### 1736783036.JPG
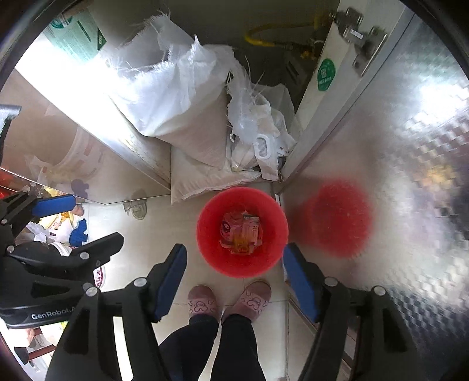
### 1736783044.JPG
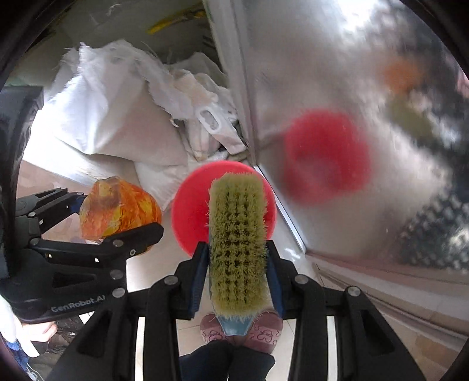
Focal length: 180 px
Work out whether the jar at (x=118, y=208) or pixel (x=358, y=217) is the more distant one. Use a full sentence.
For the jar at (x=118, y=208) versus pixel (x=358, y=217), the deeper object is pixel (x=358, y=217).
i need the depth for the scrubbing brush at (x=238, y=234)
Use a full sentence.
From where the picture was taken, the scrubbing brush at (x=238, y=234) is about 10.0 cm away.
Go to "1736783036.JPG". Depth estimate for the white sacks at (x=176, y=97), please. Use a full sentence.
Measured from the camera, the white sacks at (x=176, y=97) is 21.9 cm away.
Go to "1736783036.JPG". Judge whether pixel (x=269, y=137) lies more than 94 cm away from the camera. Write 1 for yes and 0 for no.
0
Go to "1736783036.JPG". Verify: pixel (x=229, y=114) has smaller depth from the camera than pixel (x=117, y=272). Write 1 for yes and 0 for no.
1
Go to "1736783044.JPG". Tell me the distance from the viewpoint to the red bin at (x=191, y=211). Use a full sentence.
The red bin at (x=191, y=211) lies at roughly 40.2 cm from the camera.
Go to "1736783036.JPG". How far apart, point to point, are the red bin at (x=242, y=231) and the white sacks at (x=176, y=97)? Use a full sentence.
The white sacks at (x=176, y=97) lies at a distance from the red bin at (x=242, y=231) of about 45.6 cm.
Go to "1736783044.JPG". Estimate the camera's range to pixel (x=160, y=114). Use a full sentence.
Pixel (x=160, y=114) is at a depth of 32.5 cm.
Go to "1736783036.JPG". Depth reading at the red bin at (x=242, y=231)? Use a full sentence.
The red bin at (x=242, y=231) sits 58.1 cm from the camera.
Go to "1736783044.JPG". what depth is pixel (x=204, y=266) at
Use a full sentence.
The depth of pixel (x=204, y=266) is 9.7 cm.
